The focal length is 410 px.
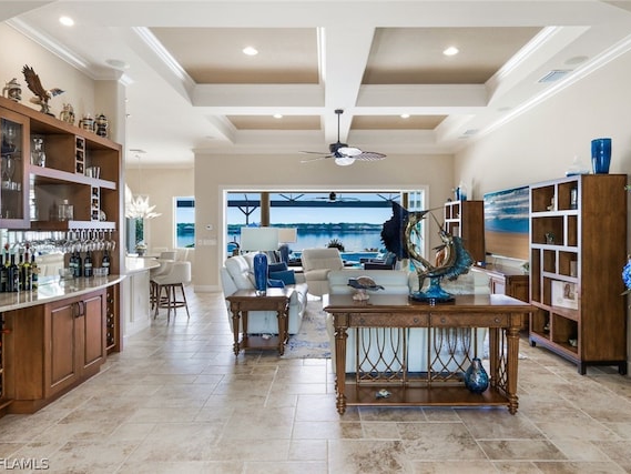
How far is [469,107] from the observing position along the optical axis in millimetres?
5624

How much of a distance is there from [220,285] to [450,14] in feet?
22.8

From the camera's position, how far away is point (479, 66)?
194 inches

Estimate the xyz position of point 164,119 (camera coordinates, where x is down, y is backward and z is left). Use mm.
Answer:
(-1826, -6466, 2340)

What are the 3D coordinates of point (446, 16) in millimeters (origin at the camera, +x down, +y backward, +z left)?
(-1759, -3266, -1044)

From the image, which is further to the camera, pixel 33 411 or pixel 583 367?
pixel 583 367

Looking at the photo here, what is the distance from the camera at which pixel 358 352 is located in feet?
10.9

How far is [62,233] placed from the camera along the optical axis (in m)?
3.88

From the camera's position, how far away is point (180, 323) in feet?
19.4

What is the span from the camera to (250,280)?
4831 mm

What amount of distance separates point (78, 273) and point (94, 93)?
202cm

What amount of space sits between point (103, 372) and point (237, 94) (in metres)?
3.83

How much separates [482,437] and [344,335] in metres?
1.09

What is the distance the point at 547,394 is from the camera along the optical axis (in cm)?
330

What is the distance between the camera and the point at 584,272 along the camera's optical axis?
12.2 feet

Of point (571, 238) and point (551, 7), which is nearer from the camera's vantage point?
point (551, 7)

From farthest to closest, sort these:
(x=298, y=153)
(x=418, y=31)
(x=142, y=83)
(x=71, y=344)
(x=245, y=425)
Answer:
(x=298, y=153) > (x=142, y=83) > (x=418, y=31) > (x=71, y=344) > (x=245, y=425)

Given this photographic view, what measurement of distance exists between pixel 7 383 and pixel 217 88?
4.21 m

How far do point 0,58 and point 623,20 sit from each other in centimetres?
503

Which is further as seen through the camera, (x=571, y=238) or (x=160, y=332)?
(x=160, y=332)

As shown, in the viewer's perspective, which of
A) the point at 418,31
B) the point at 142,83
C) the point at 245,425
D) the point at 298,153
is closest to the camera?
the point at 245,425

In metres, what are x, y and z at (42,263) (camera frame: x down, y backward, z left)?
(0.24, -3.77, 2.45)

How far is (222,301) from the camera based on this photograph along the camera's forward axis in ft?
25.2
